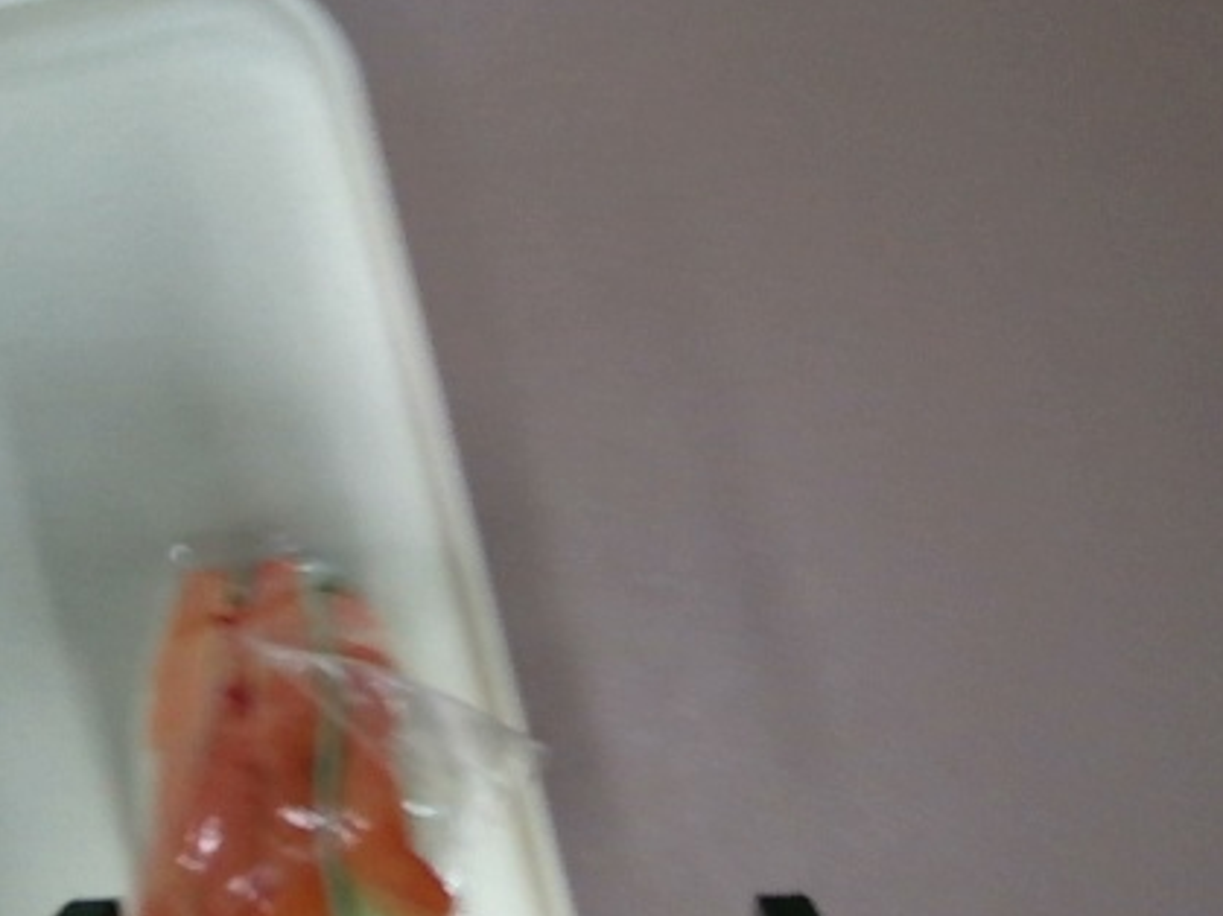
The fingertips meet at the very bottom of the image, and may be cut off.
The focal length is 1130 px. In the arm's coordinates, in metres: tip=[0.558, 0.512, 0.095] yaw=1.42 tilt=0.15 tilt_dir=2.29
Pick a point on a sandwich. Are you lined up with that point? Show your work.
Sandwich: pixel (293, 876)
Going straight down, the gripper lands at: (446, 864)
Error right in the picture ≈ -0.023 m
Error up in the picture ≈ 0.002 m
Picture right, in the arm's axes = (cos(yaw), sin(yaw)) = (cos(1.42), sin(1.42)) = (0.150, 0.989)
Picture up, in the arm's axes = (-sin(yaw), cos(yaw)) = (-0.989, 0.150)
Move = error right · picture right + error up · picture up = -0.023 · (0.150, 0.989) + 0.002 · (-0.989, 0.150) = (-0.005, -0.022) m
New position = tip + move = (0.558, 0.512) + (-0.005, -0.022) = (0.553, 0.490) m
Length of the move = √((-0.005)² + (-0.022)²) = 0.023 m
Lined up (within 0.02 m)? 0.023 ≥ 0.02, so no
